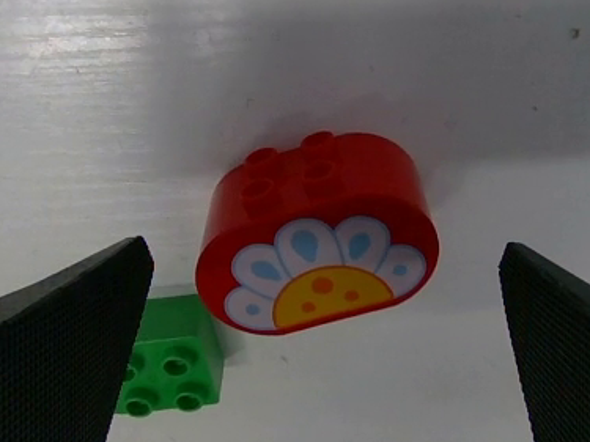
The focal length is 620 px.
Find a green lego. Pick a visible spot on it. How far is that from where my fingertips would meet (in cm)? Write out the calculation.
Where the fingertips would meet: at (322, 250), depth ≈ 14.9 cm
Green lego: at (177, 362), depth ≈ 19.0 cm
Ahead = object depth − fingertip depth = 19.0 − 14.9 = 4.1 cm
Right of the fingertips ≈ -4.7 cm
Down from the fingertips ≈ 4.0 cm
Total distance = √(ahead² + right² + down²) = √(4.1² + (-4.7)² + 4.0²) = 7.4 cm
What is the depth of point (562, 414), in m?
0.107
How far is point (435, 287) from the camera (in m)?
0.202
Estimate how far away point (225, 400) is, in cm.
22.6
